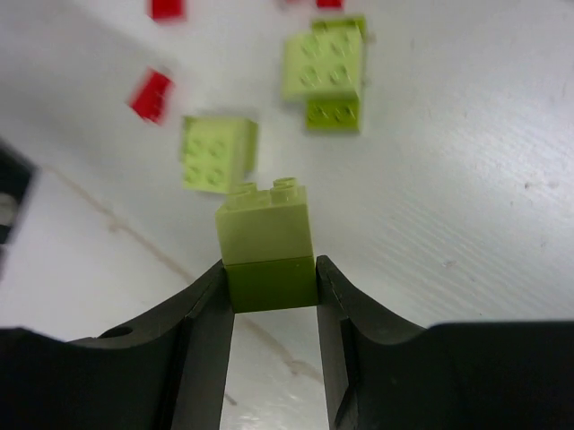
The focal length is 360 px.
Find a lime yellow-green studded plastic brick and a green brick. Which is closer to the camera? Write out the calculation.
Lime yellow-green studded plastic brick: at (220, 143), depth ≈ 20.5 cm
Green brick: at (282, 284), depth ≈ 12.5 cm
Compare the depths: 12.5 < 20.5
Answer: green brick
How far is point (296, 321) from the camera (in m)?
0.239
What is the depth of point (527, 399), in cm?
3.0
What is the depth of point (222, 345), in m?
0.112
